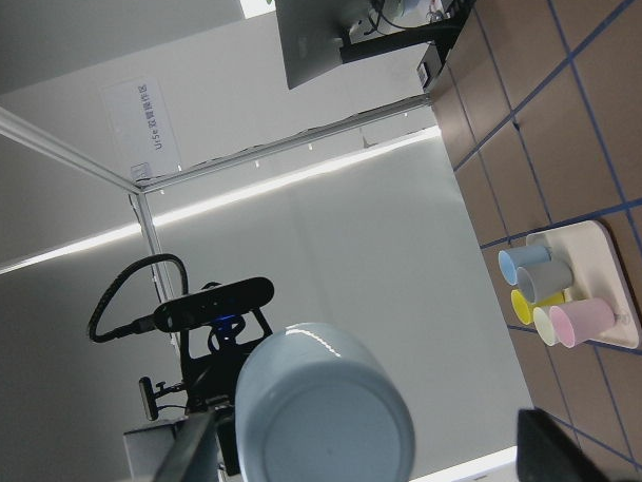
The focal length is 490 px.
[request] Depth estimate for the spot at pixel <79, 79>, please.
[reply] 2.78m
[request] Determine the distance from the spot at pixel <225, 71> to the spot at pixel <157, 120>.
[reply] 0.47m
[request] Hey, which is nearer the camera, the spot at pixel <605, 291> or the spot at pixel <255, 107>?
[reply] the spot at pixel <605, 291>
